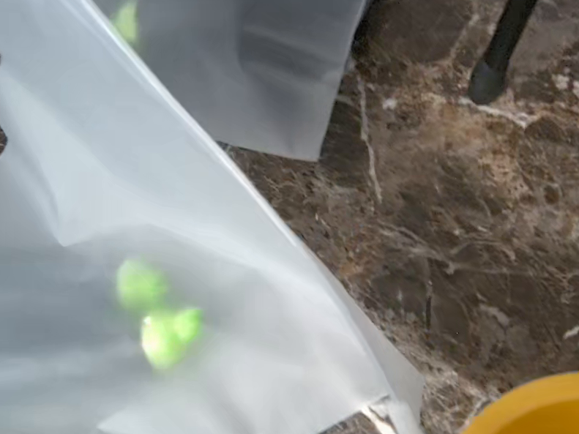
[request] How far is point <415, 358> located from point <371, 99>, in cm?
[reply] Best guess: 15.3cm.
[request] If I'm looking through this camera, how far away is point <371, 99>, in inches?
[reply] That's 12.1in.
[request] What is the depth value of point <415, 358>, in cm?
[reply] The camera is 22.5cm from point <415, 358>.
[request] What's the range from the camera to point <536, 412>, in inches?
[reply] 5.4in, roughly.
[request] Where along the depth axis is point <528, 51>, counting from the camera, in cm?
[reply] Roughly 28.6cm.
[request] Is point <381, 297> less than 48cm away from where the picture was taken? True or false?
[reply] true
